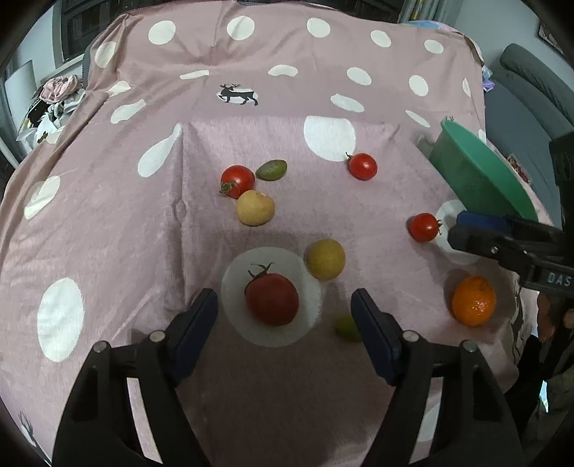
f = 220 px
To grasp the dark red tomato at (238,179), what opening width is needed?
2.8 cm.
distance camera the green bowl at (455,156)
18.2 cm.
